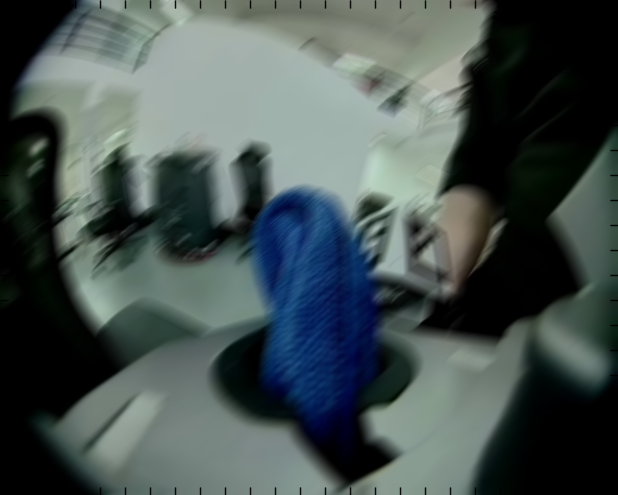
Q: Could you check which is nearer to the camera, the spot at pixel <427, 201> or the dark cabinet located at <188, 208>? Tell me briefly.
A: The dark cabinet located at <188, 208> is closer to the camera.
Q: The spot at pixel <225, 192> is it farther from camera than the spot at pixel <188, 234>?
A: Yes
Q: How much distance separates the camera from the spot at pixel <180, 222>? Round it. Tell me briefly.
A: Roughly 1.1 m from the viewpoint.
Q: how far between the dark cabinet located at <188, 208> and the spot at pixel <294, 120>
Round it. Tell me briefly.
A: Somewhere around 1.5 m.
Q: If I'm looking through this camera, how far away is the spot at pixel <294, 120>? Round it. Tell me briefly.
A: It's roughly 1.4 m from the lens.
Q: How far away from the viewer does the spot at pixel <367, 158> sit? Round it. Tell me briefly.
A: That's 1.6 m.
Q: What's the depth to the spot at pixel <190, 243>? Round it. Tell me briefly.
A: Estimated at 1.2 m.
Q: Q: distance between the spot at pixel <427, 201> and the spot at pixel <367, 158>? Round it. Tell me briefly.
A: It comes to 5.3 m.
